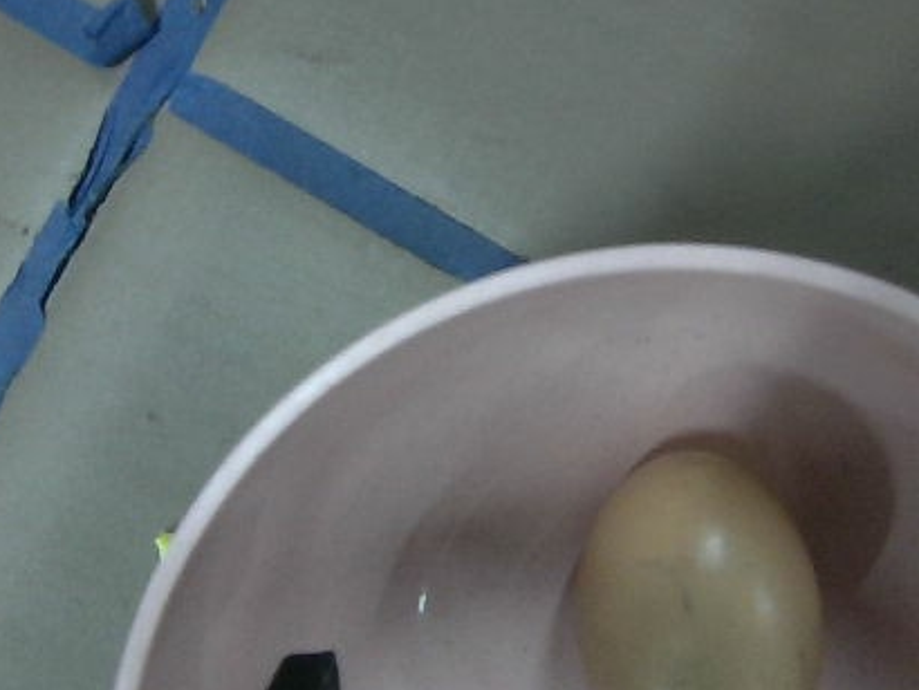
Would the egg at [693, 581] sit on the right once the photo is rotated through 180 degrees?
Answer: no
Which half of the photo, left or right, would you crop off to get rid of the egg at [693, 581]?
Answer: right
